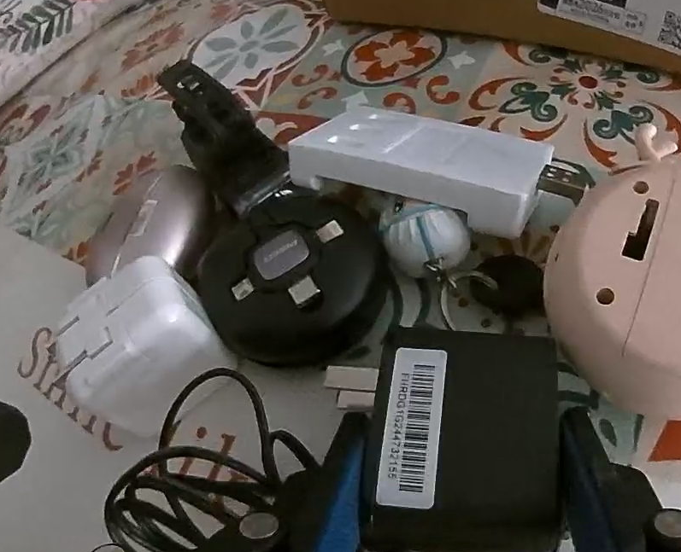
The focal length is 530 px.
The white rectangular box @ (422, 172) and point (576, 315) differ in depth, and the closer of them is point (576, 315).
Measured from the camera, the closer of the black power adapter @ (469, 437) and the round black multi-connector hub @ (290, 287) is the black power adapter.
The camera is separated from the white plug charger @ (136, 356) by 13.1 cm.
For point (132, 113) versus point (399, 420), closer to the camera is point (399, 420).
In this photo, of point (86, 518) and point (599, 479), the more distant one is point (86, 518).
The estimated distance from the round black multi-connector hub @ (290, 287) to the white rectangular box @ (422, 172) is 4.8 cm.
Relative to the camera, point (423, 250) is deeper than point (463, 505) by 5.0 cm.
In the real scene, point (132, 113) and the black power adapter @ (469, 437) are separated by 26.3 cm, point to point.
